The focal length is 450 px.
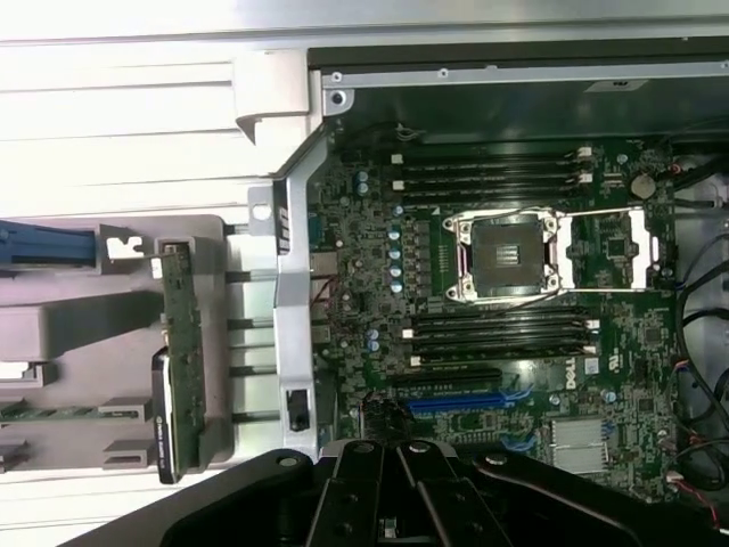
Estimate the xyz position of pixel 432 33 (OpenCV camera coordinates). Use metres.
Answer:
(0.057, -0.204, 0.371)

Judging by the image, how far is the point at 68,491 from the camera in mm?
377

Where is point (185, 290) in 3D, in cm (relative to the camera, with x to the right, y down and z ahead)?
(-12.8, 0.8, 32.2)

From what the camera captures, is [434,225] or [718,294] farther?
[718,294]

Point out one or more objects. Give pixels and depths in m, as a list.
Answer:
- motherboard [501,296]: 0.362 m
- gpu [178,366]: 0.303 m

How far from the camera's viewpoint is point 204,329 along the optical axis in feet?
1.215

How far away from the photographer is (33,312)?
8.98 inches

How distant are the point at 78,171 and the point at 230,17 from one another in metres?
0.180

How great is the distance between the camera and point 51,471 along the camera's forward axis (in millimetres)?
375

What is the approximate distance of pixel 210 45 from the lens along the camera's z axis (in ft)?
1.210

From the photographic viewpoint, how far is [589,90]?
247 mm

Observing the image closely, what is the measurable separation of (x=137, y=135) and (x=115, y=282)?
12.3 cm

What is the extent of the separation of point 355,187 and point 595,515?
0.300 metres

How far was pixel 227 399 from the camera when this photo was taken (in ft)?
1.225

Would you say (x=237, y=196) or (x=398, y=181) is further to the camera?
(x=237, y=196)

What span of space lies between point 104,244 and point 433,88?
0.862 feet

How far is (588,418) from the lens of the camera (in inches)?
14.45

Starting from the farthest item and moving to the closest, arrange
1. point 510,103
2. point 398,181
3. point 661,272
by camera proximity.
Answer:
point 661,272 → point 398,181 → point 510,103
